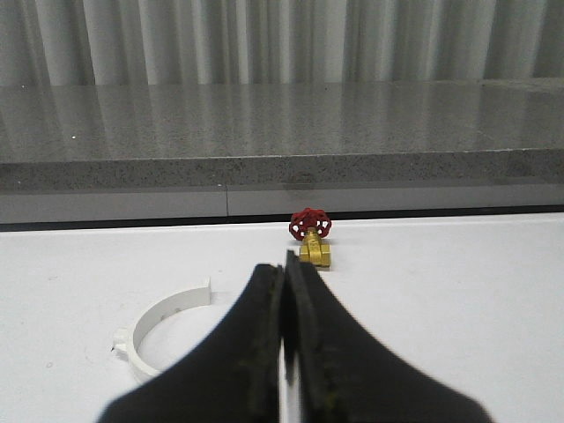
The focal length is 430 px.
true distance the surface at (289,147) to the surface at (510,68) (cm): 77.5
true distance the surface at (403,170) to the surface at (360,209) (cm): 7.9
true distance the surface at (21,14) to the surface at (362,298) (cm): 107.1
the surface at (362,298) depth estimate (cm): 43.3
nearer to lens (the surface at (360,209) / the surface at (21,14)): surface at (360,209)
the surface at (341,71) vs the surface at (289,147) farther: surface at (341,71)
